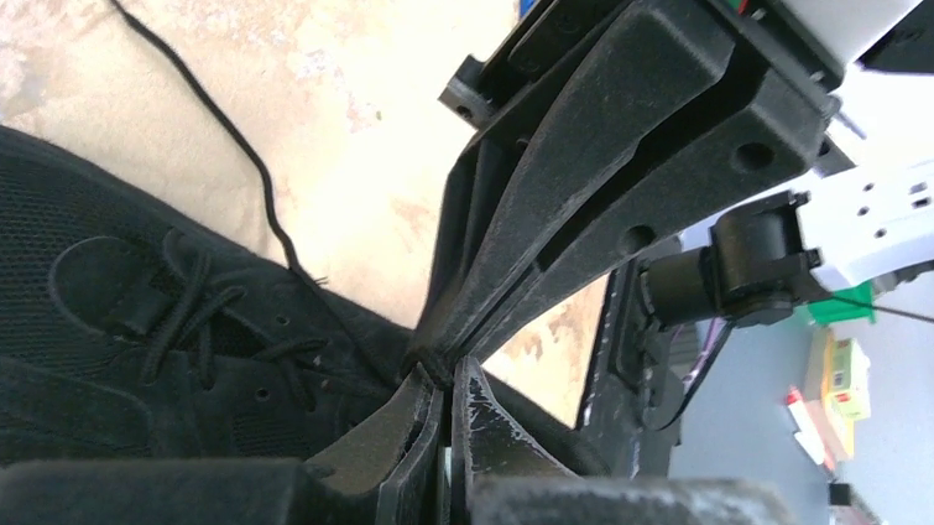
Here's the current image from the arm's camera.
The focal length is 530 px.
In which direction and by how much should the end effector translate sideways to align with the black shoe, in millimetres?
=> 86 millimetres to the left.
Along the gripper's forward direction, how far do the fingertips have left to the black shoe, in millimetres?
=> 6 millimetres.
